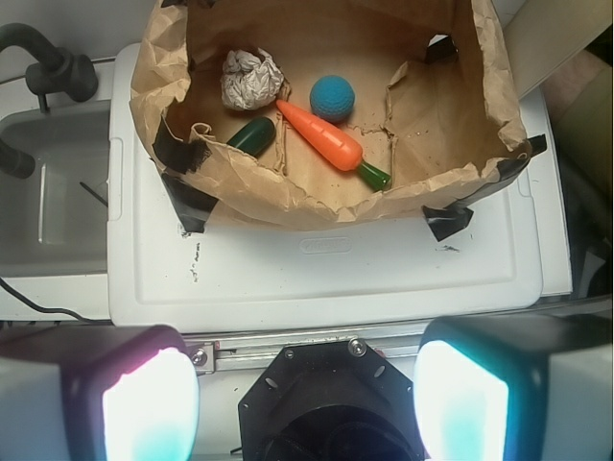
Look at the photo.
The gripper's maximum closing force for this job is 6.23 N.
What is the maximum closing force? The maximum closing force is 6.23 N.
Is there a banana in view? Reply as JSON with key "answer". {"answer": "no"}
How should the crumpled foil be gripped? Grip it gently, since squeezing hard could crush it further.
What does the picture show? A gripper is above a white surface beside a grey sink, facing an open brown paper container that holds a toy carrot, a blue ball, crumpled foil and a dark green object.
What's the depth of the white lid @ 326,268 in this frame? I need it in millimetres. 289mm.
